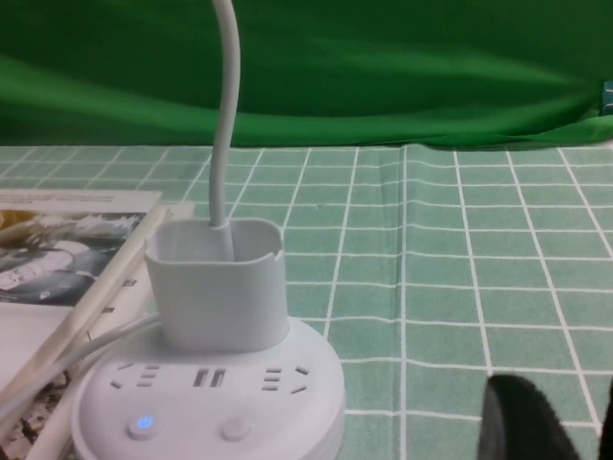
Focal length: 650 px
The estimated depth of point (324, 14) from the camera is 63.0 centimetres.
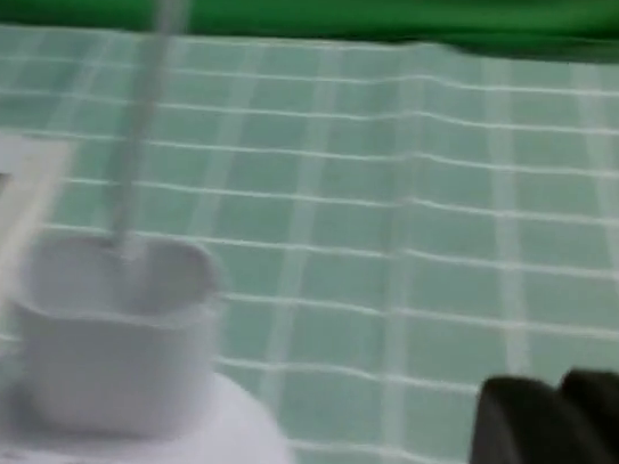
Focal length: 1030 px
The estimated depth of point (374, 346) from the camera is 44.1 centimetres.
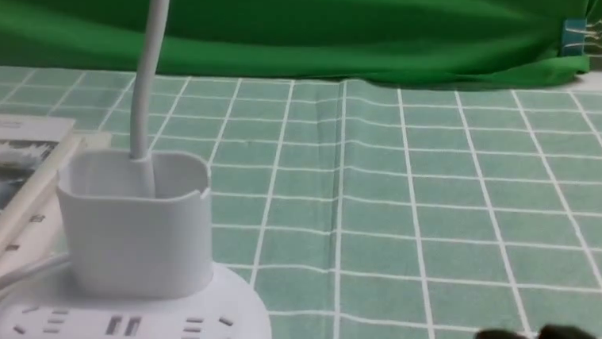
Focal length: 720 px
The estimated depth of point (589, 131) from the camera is 58.0 centimetres.
